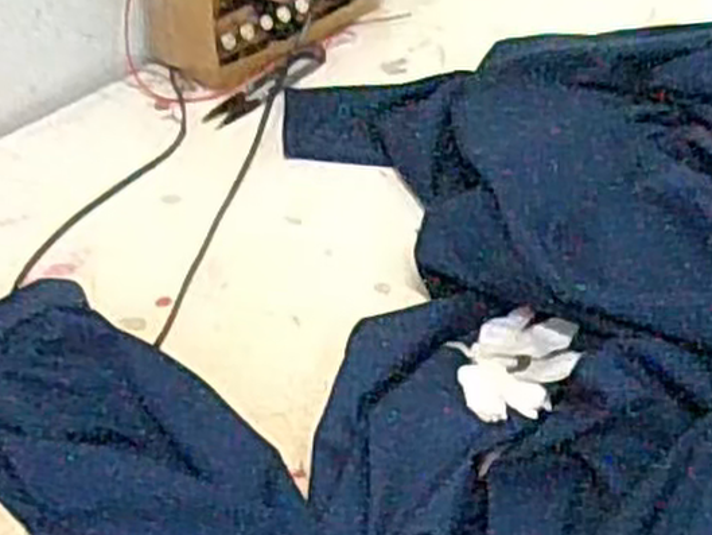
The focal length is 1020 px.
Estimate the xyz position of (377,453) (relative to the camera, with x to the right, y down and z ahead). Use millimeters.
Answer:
(11, 88, 478)

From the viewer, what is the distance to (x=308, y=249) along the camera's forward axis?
2.012 ft

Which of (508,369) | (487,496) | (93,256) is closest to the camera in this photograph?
(487,496)

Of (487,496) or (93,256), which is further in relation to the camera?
(93,256)

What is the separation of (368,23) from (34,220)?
0.305 m

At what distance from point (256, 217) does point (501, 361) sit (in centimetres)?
19.6

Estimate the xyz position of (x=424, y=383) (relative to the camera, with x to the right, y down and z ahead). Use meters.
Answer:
(0.035, 0.059, 0.507)

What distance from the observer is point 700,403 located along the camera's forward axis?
1.534ft

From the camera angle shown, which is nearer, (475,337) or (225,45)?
(475,337)

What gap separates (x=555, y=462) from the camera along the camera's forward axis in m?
0.463

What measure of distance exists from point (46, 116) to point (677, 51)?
1.409 feet

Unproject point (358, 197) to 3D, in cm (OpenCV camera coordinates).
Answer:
(0.3, -4.3, 64.6)

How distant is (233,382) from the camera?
1.763 feet

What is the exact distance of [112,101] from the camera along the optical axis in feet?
2.438

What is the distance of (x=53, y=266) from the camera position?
2.020 ft

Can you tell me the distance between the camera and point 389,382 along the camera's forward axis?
0.509m

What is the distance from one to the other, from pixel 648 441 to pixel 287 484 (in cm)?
16.8

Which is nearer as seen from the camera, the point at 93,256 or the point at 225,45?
the point at 93,256

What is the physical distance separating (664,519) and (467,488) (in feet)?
0.290

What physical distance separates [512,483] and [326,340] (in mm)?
145

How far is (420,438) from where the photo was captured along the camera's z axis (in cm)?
48.1

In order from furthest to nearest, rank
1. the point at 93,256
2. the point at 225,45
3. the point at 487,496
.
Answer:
1. the point at 225,45
2. the point at 93,256
3. the point at 487,496

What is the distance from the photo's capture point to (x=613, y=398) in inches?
19.01
